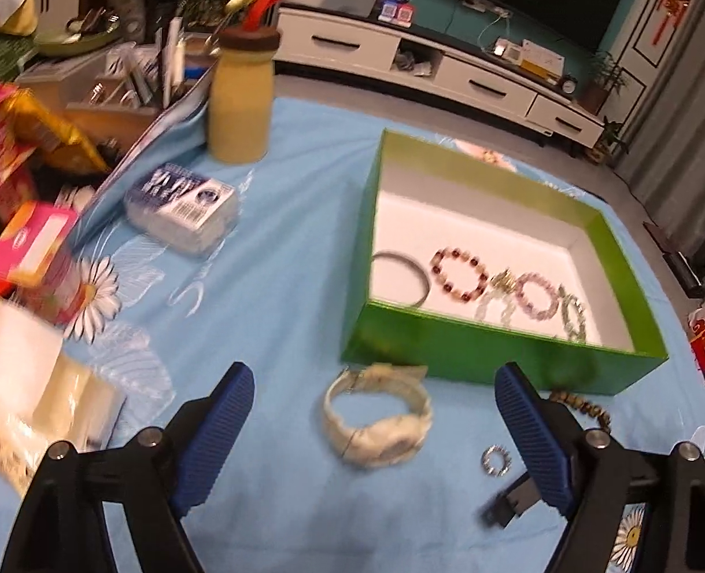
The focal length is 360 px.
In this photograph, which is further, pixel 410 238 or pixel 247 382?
pixel 410 238

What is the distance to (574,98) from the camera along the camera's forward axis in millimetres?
1778

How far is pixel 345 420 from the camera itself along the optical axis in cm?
21.4

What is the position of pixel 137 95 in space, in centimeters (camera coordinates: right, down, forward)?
(-22.2, -18.8, 27.3)

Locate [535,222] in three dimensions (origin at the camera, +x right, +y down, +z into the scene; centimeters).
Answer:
(21.3, -7.3, 37.0)

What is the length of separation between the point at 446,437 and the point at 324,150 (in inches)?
12.88

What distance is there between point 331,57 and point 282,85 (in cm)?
28.4

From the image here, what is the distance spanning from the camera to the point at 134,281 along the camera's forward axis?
231 mm

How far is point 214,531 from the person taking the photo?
151mm

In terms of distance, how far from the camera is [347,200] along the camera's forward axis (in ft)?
1.13

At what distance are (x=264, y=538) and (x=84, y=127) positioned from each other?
40.3 cm

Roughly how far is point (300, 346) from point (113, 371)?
13.1 cm

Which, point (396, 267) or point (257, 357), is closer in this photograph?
point (257, 357)

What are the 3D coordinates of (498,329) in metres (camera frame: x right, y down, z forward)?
(0.084, 0.026, 0.193)

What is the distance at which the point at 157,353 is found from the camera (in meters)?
0.21

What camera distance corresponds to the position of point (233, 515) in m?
0.16

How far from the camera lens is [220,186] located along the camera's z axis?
0.27 meters

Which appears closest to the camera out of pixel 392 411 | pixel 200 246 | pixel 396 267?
pixel 392 411

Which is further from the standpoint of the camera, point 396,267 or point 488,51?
point 488,51

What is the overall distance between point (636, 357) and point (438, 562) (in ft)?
0.69

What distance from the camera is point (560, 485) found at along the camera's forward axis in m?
0.06

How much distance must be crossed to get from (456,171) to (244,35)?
0.24 meters

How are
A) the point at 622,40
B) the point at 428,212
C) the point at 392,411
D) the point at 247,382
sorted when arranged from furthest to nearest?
the point at 622,40
the point at 428,212
the point at 392,411
the point at 247,382
